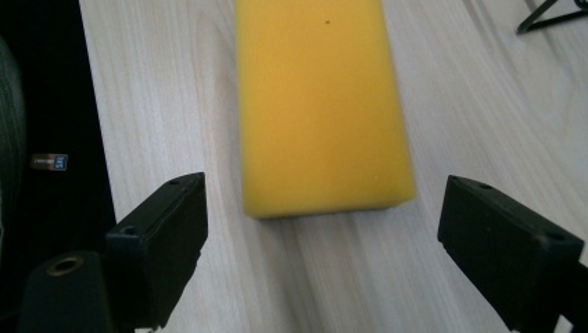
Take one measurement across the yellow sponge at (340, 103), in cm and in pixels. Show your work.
True size ≈ 6.7 cm
Edge pixels: (240, 109), (398, 100)
Size in the image = √((398 − 240)² + (109 − 100)²) = 158 px
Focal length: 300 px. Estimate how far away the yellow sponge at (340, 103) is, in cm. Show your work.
Distance = focal length × true size / size in the image = 300 × 6.7 / 158 = 12.7 cm
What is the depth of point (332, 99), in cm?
12.7
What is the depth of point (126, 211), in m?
0.152
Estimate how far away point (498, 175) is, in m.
0.155
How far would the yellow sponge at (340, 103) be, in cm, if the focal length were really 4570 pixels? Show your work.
Distance = focal length × true size / size in the image = 4570 × 6.7 / 158 = 193.8 cm
